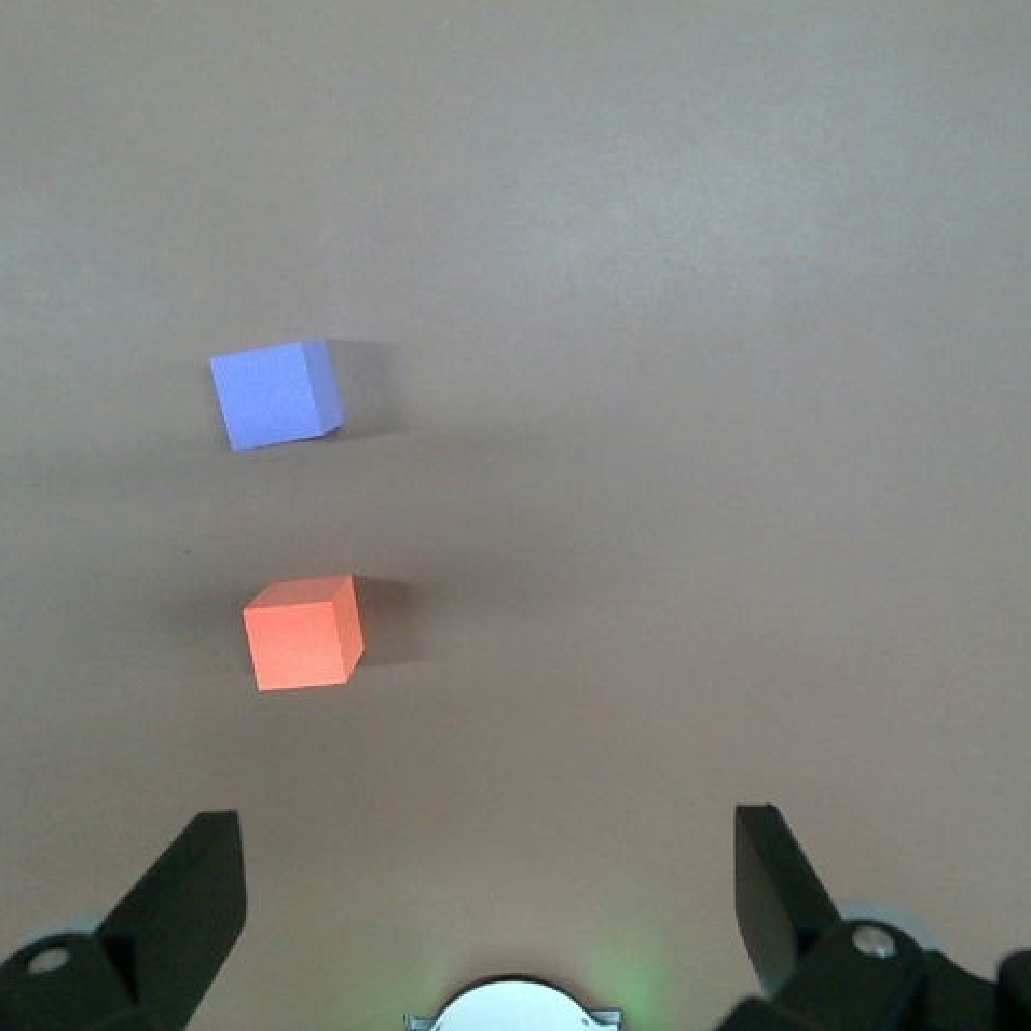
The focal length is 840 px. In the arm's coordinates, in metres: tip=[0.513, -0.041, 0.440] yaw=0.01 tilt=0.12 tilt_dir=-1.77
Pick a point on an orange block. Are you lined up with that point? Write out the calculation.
Orange block: at (303, 622)
Going straight down, the gripper lands at: (538, 456)
Gap right in the image ~ -0.161 m
Gap up in the image ~ -0.104 m
Image right, in the arm's axes = (cos(yaw), sin(yaw)) = (cos(0.01), sin(0.01)) = (1.000, 0.010)
Image up, in the arm's axes = (-sin(yaw), cos(yaw)) = (-0.010, 1.000)
Move = gap right * image right + gap up * image up = -0.161 * (1.000, 0.010) + (-0.104) * (-0.010, 1.000) = (-0.160, -0.106) m
New position = tip + move = (0.513, -0.041) + (-0.160, -0.106) = (0.353, -0.147) m
Length of the move = sqrt((-0.160)**2 + (-0.106)**2) = 0.192 m
Lined up (within 0.02 m)? 0.192 >= 0.02, so no
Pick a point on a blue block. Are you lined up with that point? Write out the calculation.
Blue block: at (277, 393)
Going straight down, the gripper lands at: (538, 456)
Gap right in the image ~ -0.161 m
Gap up in the image ~ 0.052 m
Image right, in the arm's axes = (cos(yaw), sin(yaw)) = (cos(0.01), sin(0.01)) = (1.000, 0.010)
Image up, in the arm's axes = (-sin(yaw), cos(yaw)) = (-0.010, 1.000)
Move = gap right * image right + gap up * image up = -0.161 * (1.000, 0.010) + 0.052 * (-0.010, 1.000) = (-0.162, 0.050) m
New position = tip + move = (0.513, -0.041) + (-0.162, 0.050) = (0.351, 0.009) m
Length of the move = sqrt((-0.162)**2 + 0.050**2) = 0.170 m
Lined up (within 0.02 m)? 0.170 >= 0.02, so no
